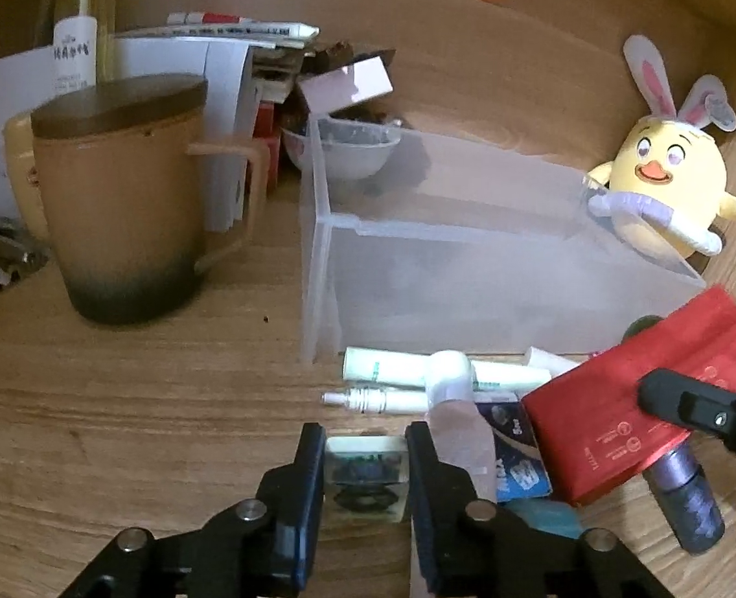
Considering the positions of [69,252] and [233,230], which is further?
[233,230]

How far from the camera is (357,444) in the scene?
0.11 metres

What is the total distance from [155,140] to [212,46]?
97 mm

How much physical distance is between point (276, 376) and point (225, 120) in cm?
15.1

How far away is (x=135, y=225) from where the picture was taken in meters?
0.15

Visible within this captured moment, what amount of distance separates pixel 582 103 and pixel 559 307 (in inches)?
13.86

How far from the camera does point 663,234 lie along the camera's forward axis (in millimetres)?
337

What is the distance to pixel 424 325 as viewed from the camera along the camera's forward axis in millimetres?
188

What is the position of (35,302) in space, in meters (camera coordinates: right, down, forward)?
(-0.203, -0.004, 0.181)

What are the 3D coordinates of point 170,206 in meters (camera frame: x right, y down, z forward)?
(-0.088, -0.043, 0.160)

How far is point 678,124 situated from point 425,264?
41.6cm

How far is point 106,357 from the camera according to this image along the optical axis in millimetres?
166

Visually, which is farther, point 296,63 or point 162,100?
point 296,63

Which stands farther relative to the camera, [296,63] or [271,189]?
[271,189]

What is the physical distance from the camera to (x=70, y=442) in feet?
0.41

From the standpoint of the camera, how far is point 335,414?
16.8cm

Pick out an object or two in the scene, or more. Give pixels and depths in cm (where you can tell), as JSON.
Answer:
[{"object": "spray bottle", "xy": [76, 32]}, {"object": "clear plastic bin", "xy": [470, 265]}, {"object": "yellow plush chick", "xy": [666, 188], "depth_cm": 32.9}, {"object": "brown lidded mug", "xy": [120, 201], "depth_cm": 14.0}, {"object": "small square packet", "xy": [365, 486], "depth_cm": 11.0}]

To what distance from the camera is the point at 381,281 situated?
163 millimetres
